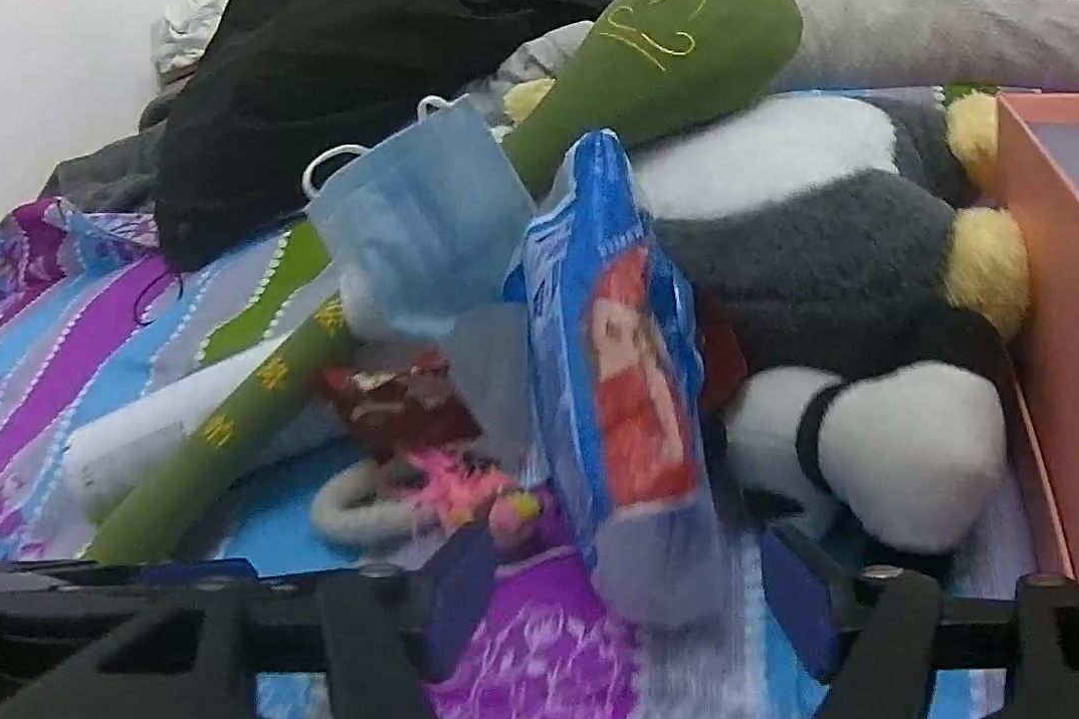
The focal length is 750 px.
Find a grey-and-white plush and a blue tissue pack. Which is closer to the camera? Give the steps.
Grey-and-white plush: pixel (828, 243), depth ≈ 25.1 cm
Blue tissue pack: pixel (627, 384), depth ≈ 19.7 cm
Compare the depths: 19.7 < 25.1
Closer: blue tissue pack
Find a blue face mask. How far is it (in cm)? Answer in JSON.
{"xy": [426, 223], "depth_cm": 29.0}
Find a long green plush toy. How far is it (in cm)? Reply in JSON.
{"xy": [677, 42], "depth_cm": 29.8}
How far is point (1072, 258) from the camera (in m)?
0.19
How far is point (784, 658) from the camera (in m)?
0.22
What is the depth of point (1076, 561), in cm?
18.6
